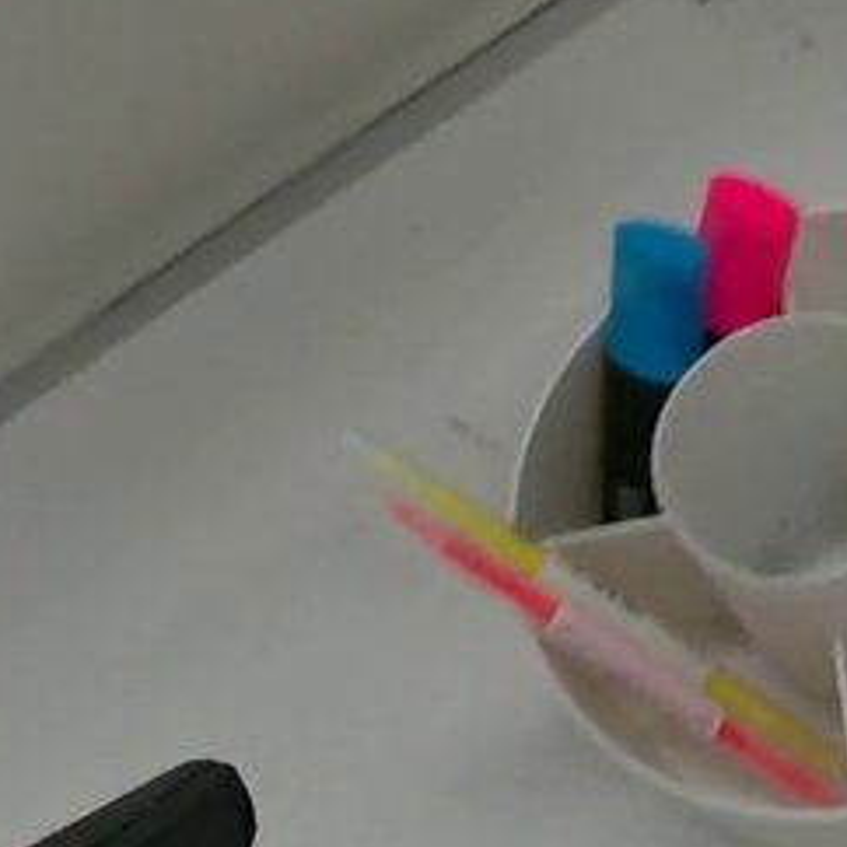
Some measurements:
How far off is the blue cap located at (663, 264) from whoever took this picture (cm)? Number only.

31.5

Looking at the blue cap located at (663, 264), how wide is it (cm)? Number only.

2.1

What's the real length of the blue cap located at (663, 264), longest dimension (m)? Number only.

0.035

